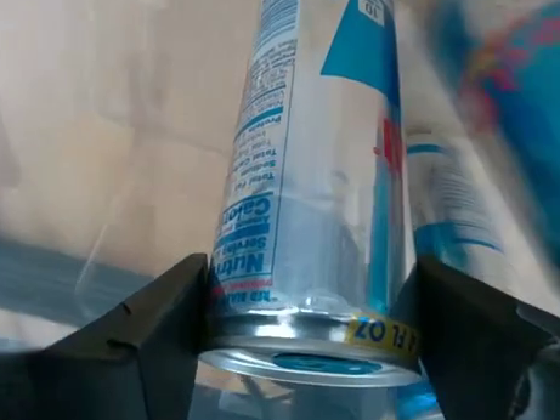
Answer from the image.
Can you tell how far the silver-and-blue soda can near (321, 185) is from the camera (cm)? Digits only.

8.9

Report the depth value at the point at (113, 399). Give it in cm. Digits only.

5.3

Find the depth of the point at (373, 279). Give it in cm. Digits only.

8.2

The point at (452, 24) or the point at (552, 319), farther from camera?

point at (452, 24)

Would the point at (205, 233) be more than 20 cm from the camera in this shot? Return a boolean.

True

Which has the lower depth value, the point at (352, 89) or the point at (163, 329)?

point at (163, 329)

